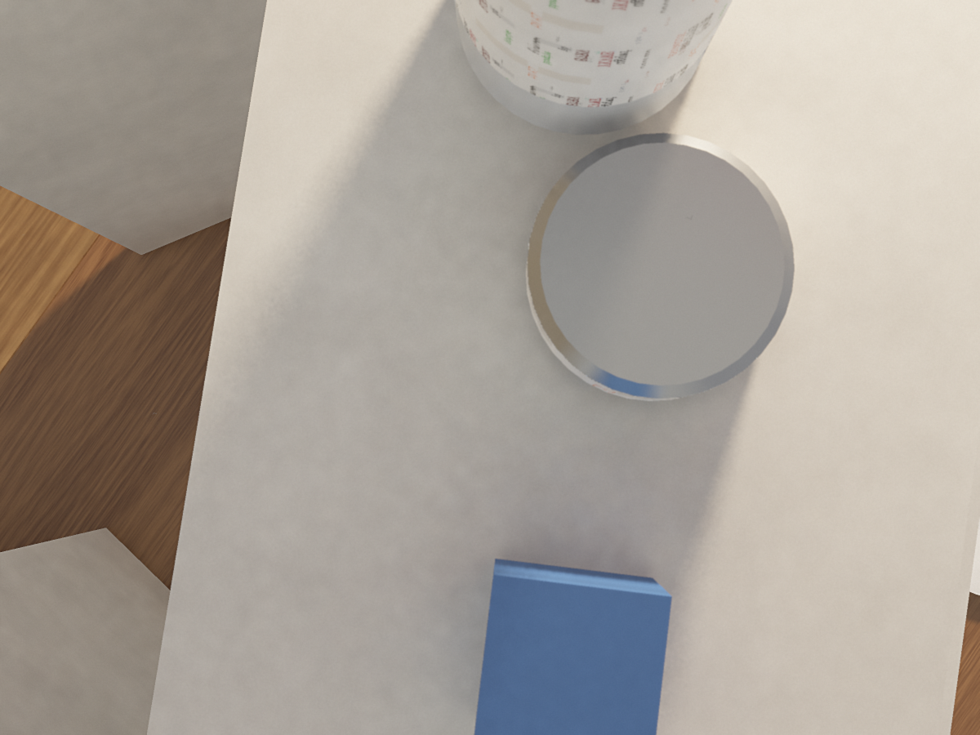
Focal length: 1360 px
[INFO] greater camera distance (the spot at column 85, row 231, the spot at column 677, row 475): spot at column 85, row 231
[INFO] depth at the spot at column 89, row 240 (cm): 170.5
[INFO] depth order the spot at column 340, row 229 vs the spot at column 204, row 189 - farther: spot at column 204, row 189
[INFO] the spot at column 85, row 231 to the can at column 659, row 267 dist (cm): 140.0
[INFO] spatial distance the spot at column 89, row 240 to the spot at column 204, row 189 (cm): 79.8
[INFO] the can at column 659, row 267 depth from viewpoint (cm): 43.0
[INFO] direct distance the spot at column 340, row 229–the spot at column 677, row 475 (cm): 14.2
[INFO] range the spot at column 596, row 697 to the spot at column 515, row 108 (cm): 19.4
